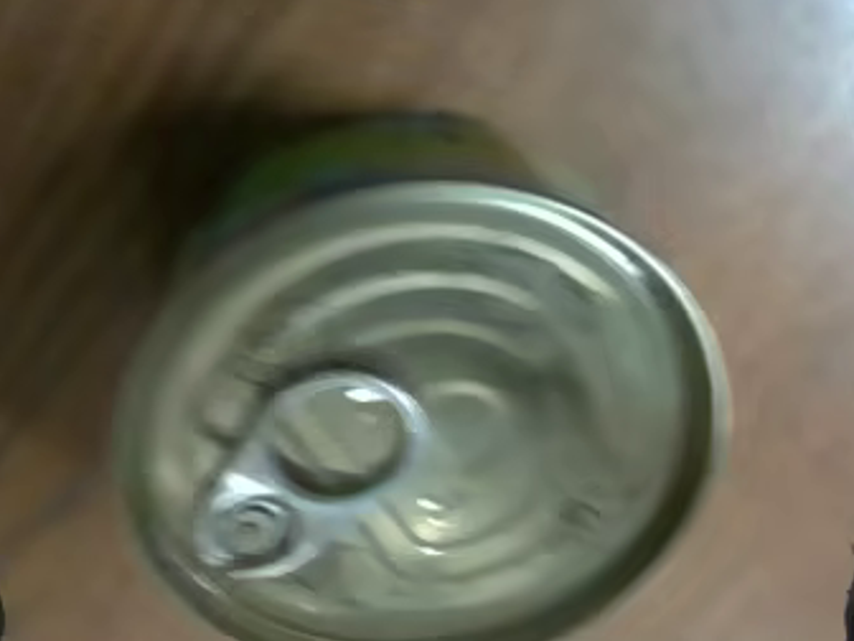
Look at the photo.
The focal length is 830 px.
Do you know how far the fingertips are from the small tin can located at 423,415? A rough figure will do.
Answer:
2 cm.
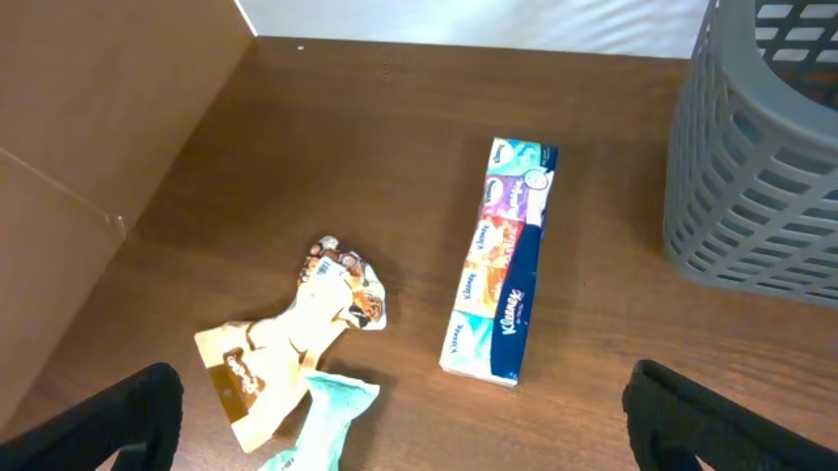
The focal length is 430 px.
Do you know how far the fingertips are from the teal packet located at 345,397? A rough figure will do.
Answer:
36 cm.
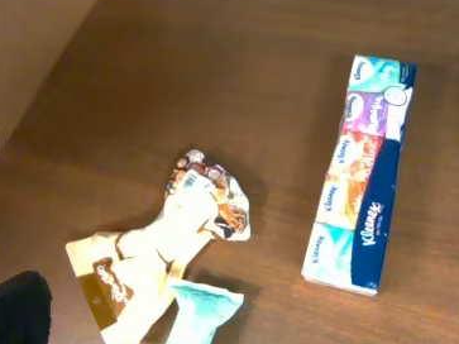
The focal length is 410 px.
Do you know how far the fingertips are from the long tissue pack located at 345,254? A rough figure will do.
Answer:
31 cm.
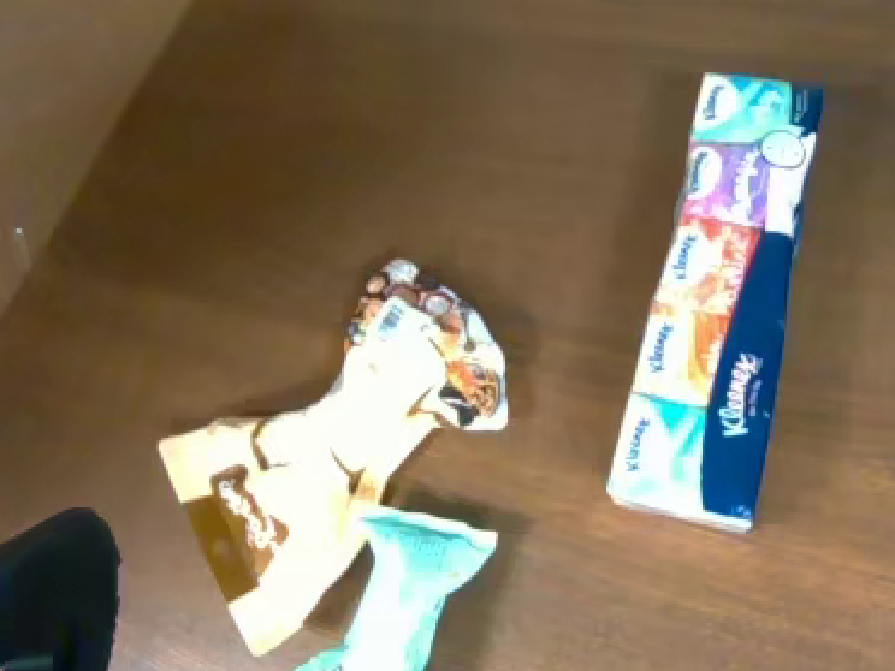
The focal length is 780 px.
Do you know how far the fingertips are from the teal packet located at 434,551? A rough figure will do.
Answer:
36 cm.
